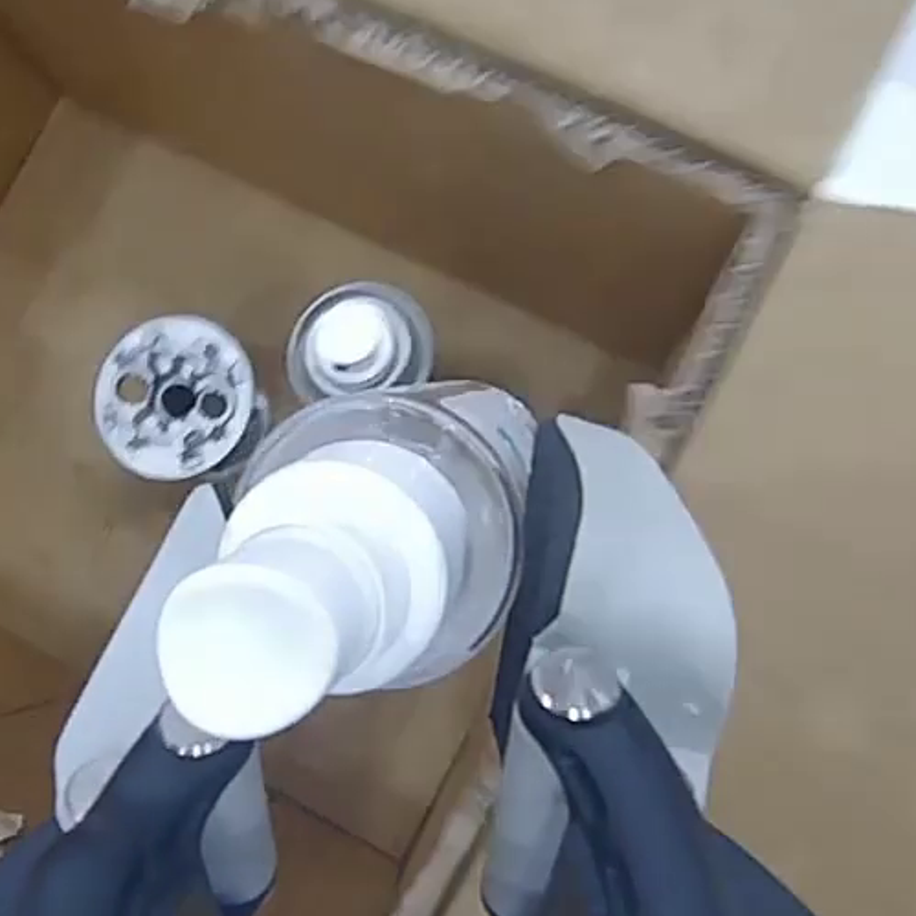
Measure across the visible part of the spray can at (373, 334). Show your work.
Physical span ≈ 4.4 cm
Edge pixels: (287, 350), (430, 325)
Span in pixels = √((430 − 287)² + (350 − 325)²) = 145 px
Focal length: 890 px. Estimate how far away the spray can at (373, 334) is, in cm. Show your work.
Distance from the camera = focal length × physical span ÷ span in pixels = 890 × 4.4 ÷ 145 = 27.0 cm
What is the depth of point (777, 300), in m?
0.197
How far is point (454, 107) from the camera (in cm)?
22.9
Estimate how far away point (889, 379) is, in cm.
18.7
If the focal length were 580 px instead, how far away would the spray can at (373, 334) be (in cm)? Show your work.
Distance from the camera = focal length × physical span ÷ span in pixels = 580 × 4.4 ÷ 145 = 17.6 cm
